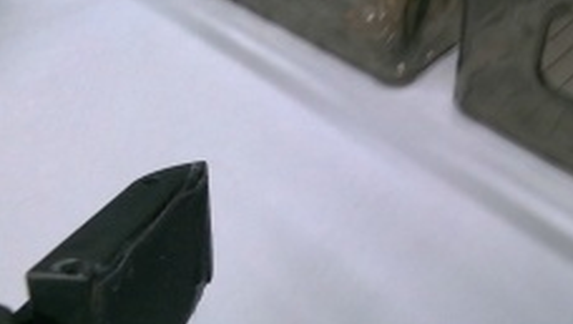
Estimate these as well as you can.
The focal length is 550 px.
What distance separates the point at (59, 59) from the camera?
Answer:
Approximately 27.0 cm.
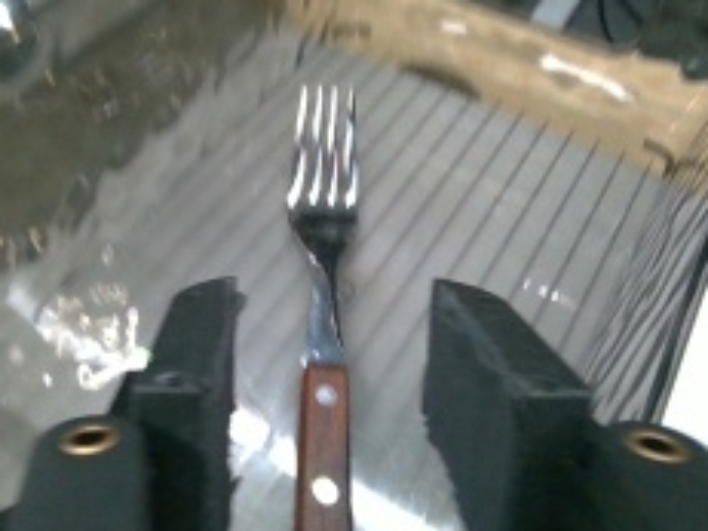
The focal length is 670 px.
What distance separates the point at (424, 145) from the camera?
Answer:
Approximately 26.0 cm.
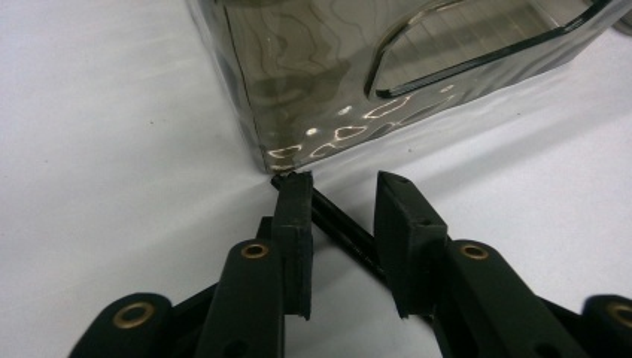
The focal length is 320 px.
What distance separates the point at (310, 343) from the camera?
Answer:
Approximately 10.1 cm.
